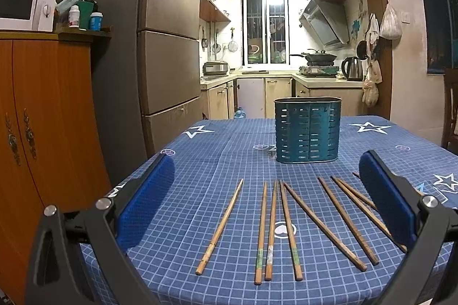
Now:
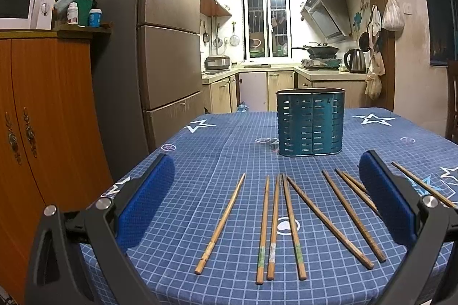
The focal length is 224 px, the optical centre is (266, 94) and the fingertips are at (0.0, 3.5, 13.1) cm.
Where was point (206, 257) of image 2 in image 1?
[206, 258]
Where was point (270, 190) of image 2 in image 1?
[267, 196]
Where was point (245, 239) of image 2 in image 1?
[244, 242]
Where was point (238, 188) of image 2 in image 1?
[237, 194]
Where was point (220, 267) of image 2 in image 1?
[219, 268]
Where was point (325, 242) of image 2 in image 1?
[321, 246]
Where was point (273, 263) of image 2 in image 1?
[271, 265]
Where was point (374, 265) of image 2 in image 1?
[367, 267]
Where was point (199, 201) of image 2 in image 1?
[199, 205]
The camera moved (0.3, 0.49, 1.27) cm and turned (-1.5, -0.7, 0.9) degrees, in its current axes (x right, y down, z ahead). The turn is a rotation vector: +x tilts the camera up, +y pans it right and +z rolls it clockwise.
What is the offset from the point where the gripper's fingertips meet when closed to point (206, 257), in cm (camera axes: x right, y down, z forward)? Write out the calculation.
In image 1: (206, 258)
Lens distortion: too large to triangulate
Estimated depth ≈ 19.5 cm
Right of the camera ≈ -6.8 cm
Down from the camera ≈ 18.4 cm
From the fingertips = (right, down, depth) - fingertips = (-6.8, 18.4, 19.5) - (0.0, 3.5, 13.1) = (-6.8, 14.9, 6.4) cm
Would closing now pinch that exact spot? no
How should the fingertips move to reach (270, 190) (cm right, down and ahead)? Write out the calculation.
In image 1: (267, 196)
Lens distortion: small
Without the rotation = (267, 196) rotated by (1.5, 0.7, -0.9) degrees = (271, 189)
Shift in x = 271 - 270 = 1 px, too small to triangulate
Estimated depth ≈ 34.7 cm
Right of the camera ≈ 0.6 cm
Down from the camera ≈ 16.1 cm
From the fingertips = (right, down, depth) - fingertips = (0.6, 16.1, 34.7) - (0.0, 3.5, 13.1) = (0.6, 12.6, 21.6) cm
Would closing now pinch that exact spot? no
